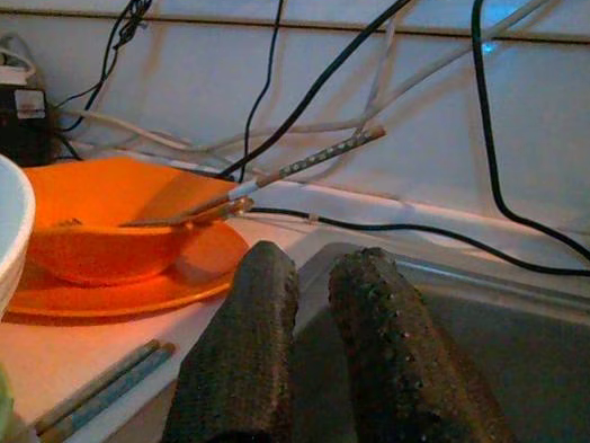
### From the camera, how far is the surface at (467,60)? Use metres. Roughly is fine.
Estimated at 0.40 metres.

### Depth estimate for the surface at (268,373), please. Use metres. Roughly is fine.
Roughly 0.06 metres.

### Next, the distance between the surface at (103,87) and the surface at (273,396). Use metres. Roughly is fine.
About 0.62 metres apart.

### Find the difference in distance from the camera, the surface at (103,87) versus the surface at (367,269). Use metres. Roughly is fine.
Approximately 0.50 metres.

